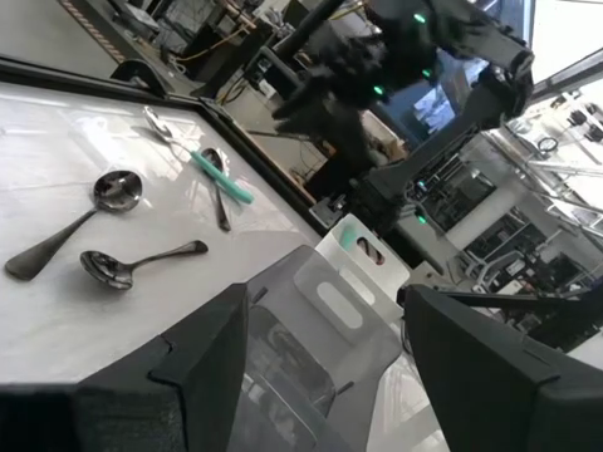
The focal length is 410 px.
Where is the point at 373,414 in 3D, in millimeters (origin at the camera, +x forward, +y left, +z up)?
(417, -74, -194)

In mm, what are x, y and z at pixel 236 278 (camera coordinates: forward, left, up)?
(433, 69, -56)

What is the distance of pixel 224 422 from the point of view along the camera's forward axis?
82mm

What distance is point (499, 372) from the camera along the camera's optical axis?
0.220 ft

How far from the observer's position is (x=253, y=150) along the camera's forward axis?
0.817 metres

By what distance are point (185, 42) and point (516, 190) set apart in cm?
346.4

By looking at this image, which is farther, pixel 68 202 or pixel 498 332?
pixel 68 202

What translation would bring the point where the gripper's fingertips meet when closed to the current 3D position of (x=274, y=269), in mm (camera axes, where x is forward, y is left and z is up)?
(383, 41, -32)

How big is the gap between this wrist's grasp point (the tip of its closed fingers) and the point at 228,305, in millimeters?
32

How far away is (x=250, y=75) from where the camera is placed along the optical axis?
1191 mm

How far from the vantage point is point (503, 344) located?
0.071 m

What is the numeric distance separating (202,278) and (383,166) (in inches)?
17.24

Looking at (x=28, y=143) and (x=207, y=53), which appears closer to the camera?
(x=28, y=143)

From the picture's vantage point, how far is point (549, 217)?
152.44 inches

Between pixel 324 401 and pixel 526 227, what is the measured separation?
4049 millimetres

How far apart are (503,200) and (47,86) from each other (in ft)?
13.546

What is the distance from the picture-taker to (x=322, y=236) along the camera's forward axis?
74.7 cm

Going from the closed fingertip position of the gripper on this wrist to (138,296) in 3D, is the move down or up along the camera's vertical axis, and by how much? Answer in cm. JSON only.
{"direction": "down", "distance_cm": 3.5}

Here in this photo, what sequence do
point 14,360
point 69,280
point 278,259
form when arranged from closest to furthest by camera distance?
point 14,360, point 69,280, point 278,259

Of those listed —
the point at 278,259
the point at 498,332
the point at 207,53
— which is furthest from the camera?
the point at 207,53

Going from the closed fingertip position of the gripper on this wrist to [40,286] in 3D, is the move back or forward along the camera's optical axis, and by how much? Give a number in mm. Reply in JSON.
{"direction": "forward", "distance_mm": 147}

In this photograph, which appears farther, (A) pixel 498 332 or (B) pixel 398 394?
(B) pixel 398 394

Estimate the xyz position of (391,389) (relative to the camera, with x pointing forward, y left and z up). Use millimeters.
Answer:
(485, -107, -196)

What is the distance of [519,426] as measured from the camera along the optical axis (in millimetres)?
62

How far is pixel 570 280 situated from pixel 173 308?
14.029ft

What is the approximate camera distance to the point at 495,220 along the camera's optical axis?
3954mm

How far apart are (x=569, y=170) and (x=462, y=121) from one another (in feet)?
13.366
